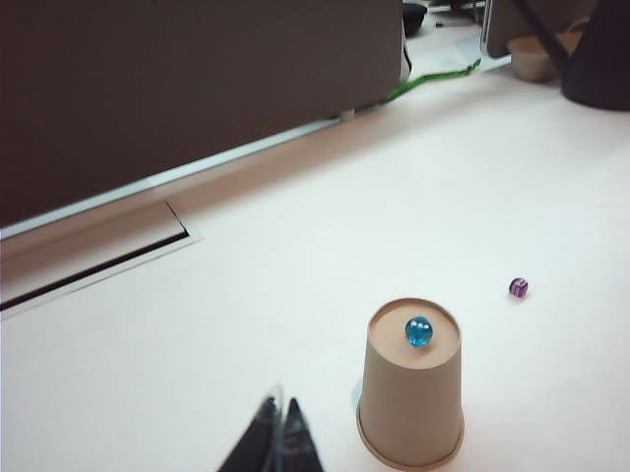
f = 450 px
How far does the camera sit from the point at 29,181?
Approx. 50.1 centimeters.
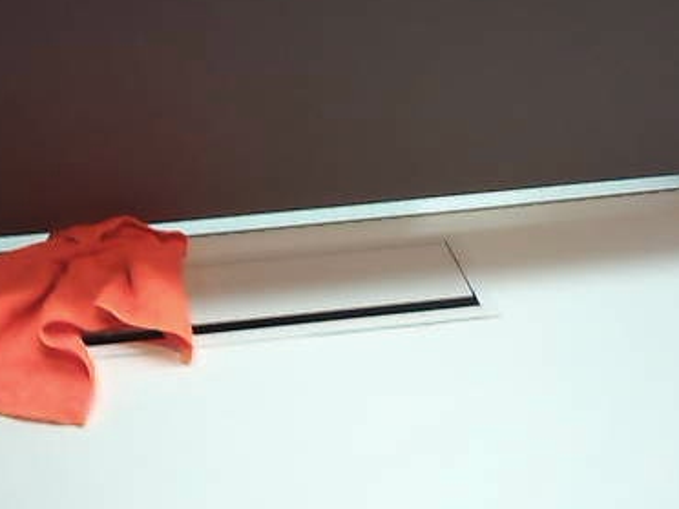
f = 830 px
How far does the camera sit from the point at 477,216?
Approx. 72.4 centimeters.
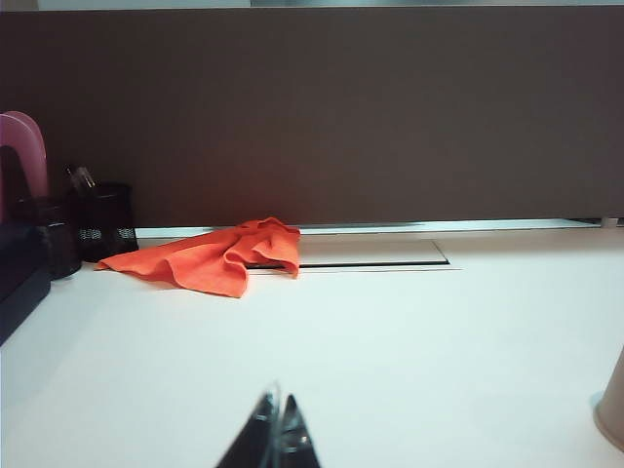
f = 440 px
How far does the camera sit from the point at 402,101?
Approx. 64.8 centimeters.
